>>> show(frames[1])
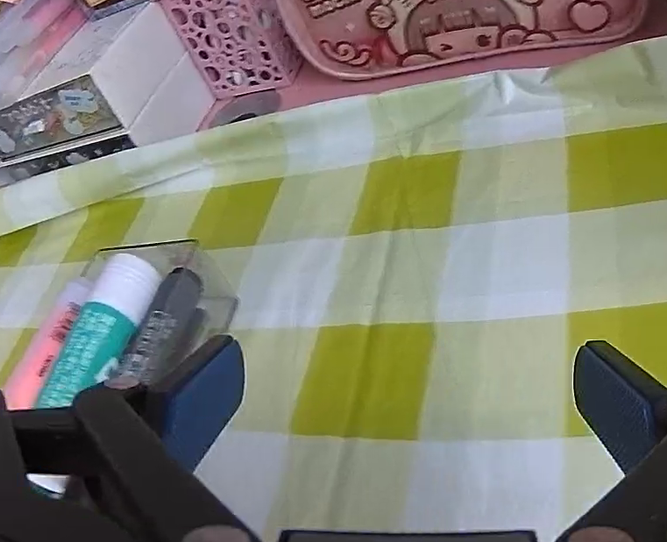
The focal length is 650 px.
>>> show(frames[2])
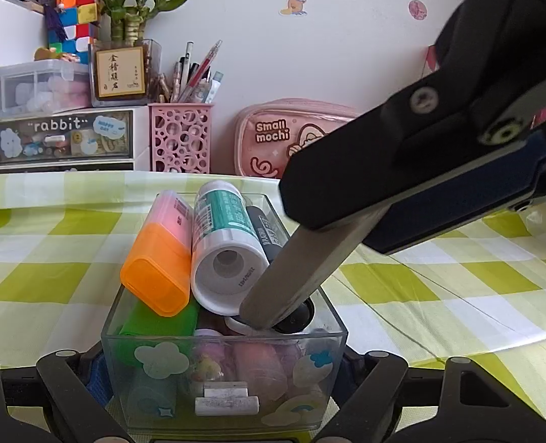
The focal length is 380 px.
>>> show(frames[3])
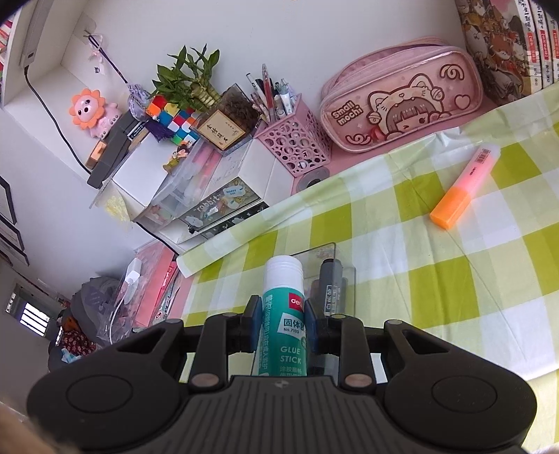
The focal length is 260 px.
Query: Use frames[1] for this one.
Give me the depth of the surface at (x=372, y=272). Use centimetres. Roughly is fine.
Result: 30 centimetres
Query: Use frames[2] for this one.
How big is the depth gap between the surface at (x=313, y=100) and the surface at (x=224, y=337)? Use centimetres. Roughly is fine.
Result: 35 centimetres
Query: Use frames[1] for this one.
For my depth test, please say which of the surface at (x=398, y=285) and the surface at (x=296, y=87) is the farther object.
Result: The surface at (x=296, y=87)
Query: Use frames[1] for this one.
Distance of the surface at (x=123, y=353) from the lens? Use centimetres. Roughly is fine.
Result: 27 centimetres
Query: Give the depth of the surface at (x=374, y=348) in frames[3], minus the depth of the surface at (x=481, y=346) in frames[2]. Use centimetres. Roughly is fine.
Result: -9 centimetres
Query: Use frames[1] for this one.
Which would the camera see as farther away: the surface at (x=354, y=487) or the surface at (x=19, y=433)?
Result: The surface at (x=354, y=487)
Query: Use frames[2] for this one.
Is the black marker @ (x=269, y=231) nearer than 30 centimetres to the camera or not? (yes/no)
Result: Yes
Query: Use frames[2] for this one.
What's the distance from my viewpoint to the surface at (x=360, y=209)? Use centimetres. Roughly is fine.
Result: 7 centimetres
